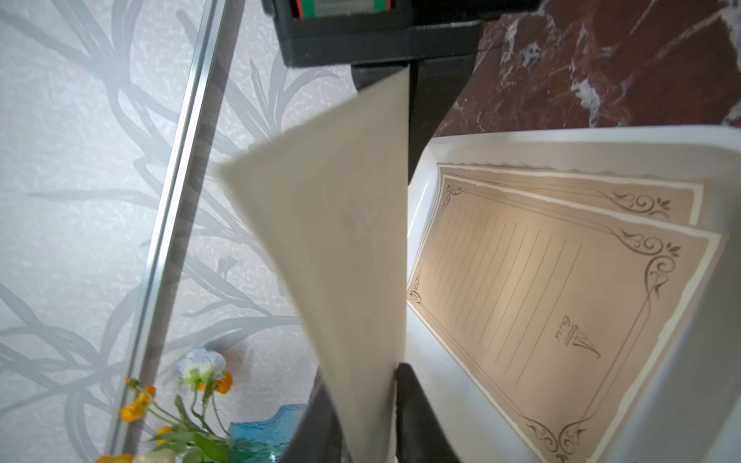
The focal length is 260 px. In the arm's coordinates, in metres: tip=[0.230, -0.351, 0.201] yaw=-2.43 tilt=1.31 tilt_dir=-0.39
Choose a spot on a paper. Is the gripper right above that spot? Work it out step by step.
Paper: at (554, 290)
Where the gripper would land: (610, 388)
Gap right in the image: about -0.011 m
Gap up in the image: about 0.067 m
Image right, in the arm's axes = (cos(yaw), sin(yaw)) = (cos(-2.43), sin(-2.43)) = (-0.757, -0.653)
Image up, in the arm's axes = (-sin(yaw), cos(yaw)) = (0.653, -0.757)
Move = gap right * image right + gap up * image up = -0.011 * (-0.757, -0.653) + 0.067 * (0.653, -0.757) = (0.052, -0.044) m
New position = tip + move = (0.230, -0.351) + (0.052, -0.044) = (0.282, -0.395) m
Length of the move = sqrt(0.052^2 + (-0.044)^2) = 0.068 m
Lined up (within 0.02 m)? 0.068 >= 0.02, so no
